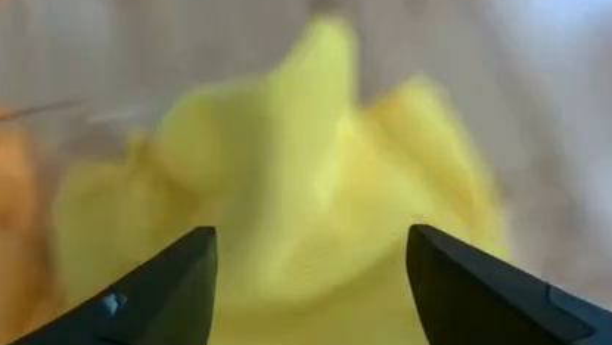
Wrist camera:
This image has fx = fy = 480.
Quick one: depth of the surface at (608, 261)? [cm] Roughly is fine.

30 cm

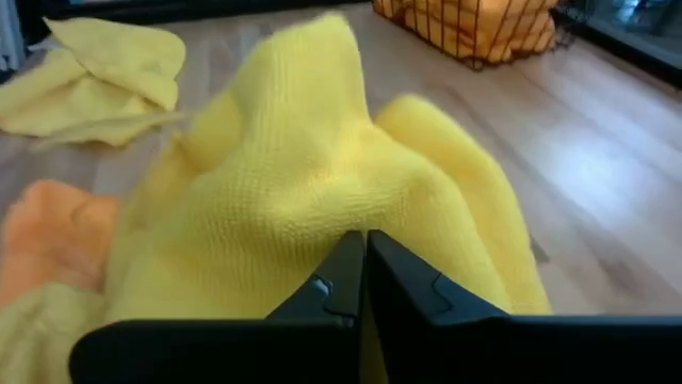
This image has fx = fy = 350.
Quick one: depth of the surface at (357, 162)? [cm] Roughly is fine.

12 cm

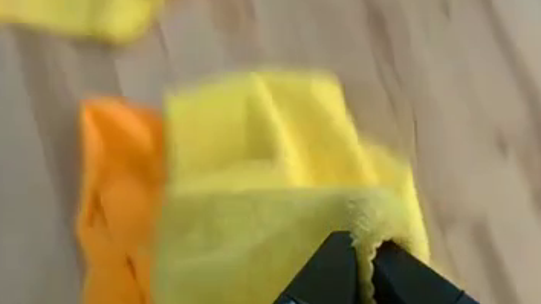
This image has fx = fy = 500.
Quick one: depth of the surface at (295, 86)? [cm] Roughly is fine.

33 cm

